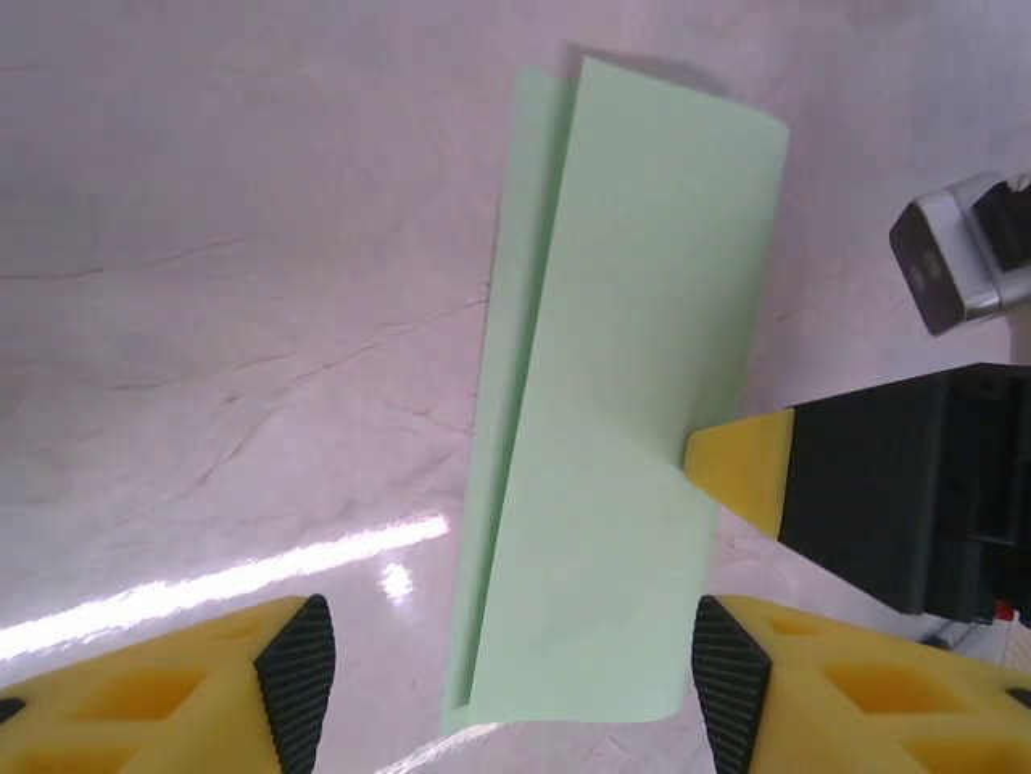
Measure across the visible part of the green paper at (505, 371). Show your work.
True size ≈ 19.6 cm
Opposite edges: (454, 731), (547, 76)
Size in the image = sqrt((547 - 454)^2 + (731 - 76)^2) = 662 px
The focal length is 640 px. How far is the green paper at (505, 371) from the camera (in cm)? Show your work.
Distance from the camera = focal length * true size / size in the image = 640 * 19.6 / 662 = 18.9 cm
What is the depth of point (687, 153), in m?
0.21
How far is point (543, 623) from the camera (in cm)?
20.7
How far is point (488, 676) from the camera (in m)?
0.20
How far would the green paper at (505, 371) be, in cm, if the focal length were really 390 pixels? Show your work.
Distance from the camera = focal length * true size / size in the image = 390 * 19.6 / 662 = 11.5 cm
